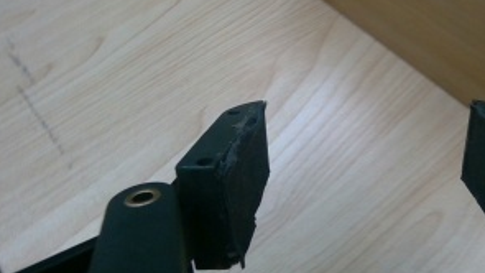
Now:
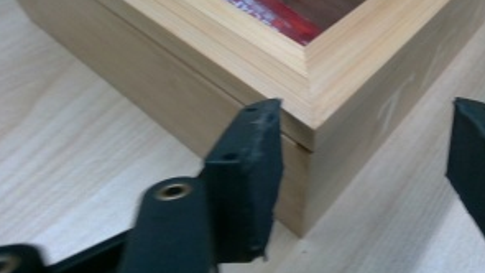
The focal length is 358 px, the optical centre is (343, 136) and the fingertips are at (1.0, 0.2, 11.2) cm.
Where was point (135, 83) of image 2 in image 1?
[429, 37]
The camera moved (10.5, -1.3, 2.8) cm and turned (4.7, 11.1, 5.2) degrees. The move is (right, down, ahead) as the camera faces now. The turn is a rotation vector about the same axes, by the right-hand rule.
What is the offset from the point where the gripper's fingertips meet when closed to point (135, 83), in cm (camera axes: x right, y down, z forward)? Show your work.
In image 1: (429, 37)
Lens distortion: small
Without the rotation = (429, 37) rotated by (-4.7, -11.1, -5.2) degrees = (350, 66)
Parallax in x = 350 − 135 = 215 px
Pixels from centre = 350 − 343 = 7 px
Depth = (focal length × move right − pixels from centre × move ahead) / parallax = (358 × 10.5 − 7 × 2.8) / 215 = (3759 − 19.6) / 215 = 3739.4 / 215 = 17.4 cm
Right of the camera = (x − centre x) × depth / focal length = (135 − 343) × 17.4 / 358 = -10.1 cm
Down from the camera = (y − centre y) × depth / focal length = (83 − 136) × 17.4 / 358 = -2.6 cm
From the fingertips = (right, down, depth) − fingertips = (-10.1, -2.6, 17.4) − (1.0, 0.2, 11.2) = (-11.1, -2.8, 6.2) cm
Would the fingertips close on that exact spot? no
